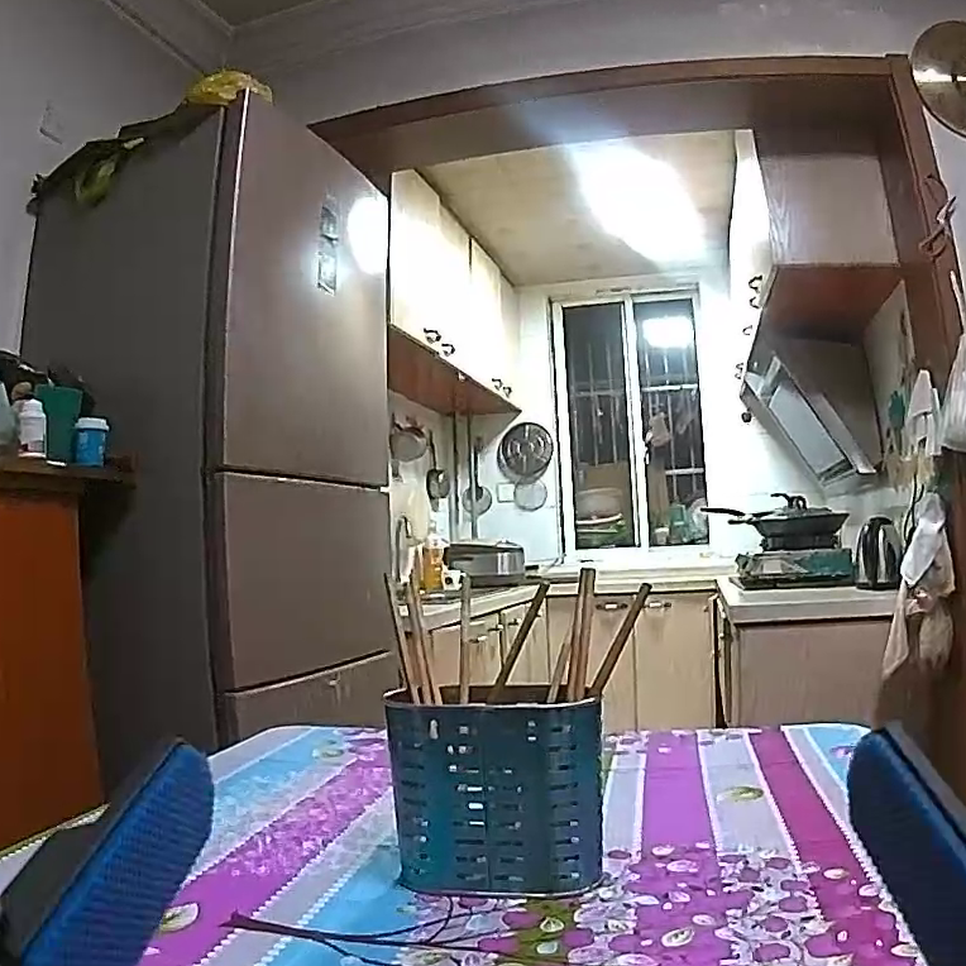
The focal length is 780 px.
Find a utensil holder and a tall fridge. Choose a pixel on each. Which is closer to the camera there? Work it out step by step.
Utensil holder: pixel (502, 774), depth ≈ 49.3 cm
Tall fridge: pixel (207, 295), depth ≈ 116.8 cm
Depths: 49.3 < 116.8
Closer to the camera: utensil holder
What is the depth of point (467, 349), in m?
3.069
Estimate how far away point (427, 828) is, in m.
0.504
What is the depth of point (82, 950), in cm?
7.2
